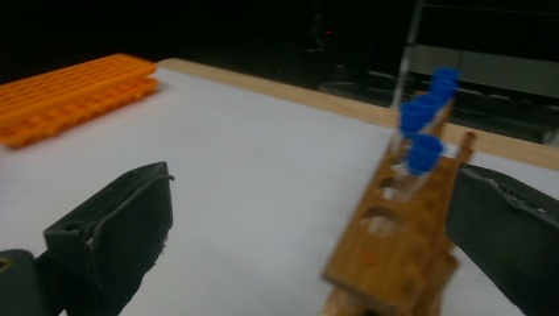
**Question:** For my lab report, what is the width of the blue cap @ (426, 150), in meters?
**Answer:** 0.014 metres

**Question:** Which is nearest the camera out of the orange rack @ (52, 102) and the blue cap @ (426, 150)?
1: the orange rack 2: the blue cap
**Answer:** 2

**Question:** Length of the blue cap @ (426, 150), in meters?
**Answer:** 0.022 metres

